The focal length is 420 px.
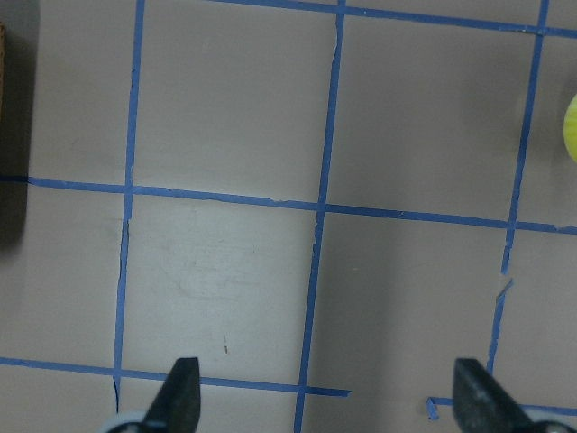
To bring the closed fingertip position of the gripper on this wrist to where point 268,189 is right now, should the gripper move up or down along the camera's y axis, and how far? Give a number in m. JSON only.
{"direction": "up", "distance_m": 0.093}

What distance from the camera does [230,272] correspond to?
20.78 inches

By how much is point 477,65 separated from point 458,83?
3.1cm

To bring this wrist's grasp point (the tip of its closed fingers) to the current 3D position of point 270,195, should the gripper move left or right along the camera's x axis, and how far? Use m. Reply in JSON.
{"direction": "left", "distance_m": 0.037}

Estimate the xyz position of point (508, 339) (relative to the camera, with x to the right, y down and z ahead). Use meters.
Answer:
(0.280, 0.157, 0.539)

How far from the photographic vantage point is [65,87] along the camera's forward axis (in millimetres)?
505

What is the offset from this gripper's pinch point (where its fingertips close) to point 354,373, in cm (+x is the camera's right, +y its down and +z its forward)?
(7.0, 14.3, 38.1)

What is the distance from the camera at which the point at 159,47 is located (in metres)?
0.502

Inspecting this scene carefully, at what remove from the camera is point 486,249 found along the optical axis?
52.8 centimetres

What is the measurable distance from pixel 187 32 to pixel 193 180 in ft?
0.583

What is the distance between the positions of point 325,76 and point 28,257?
1.420 ft

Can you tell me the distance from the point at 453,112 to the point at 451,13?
0.382ft

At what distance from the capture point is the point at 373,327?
21.08 inches

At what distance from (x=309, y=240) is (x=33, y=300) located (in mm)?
358

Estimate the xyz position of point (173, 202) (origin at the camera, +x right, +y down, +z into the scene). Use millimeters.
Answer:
(-146, -20, 519)

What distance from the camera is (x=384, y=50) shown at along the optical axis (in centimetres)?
50.4

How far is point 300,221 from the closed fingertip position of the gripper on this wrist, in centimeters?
36.6

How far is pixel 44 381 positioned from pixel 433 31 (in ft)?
2.154

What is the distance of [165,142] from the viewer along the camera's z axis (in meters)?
0.512

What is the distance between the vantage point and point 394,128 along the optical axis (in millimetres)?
513

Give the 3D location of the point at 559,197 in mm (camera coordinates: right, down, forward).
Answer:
(336, -27, 523)

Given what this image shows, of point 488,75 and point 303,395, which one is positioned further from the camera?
point 303,395

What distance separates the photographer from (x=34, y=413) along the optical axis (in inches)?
21.35
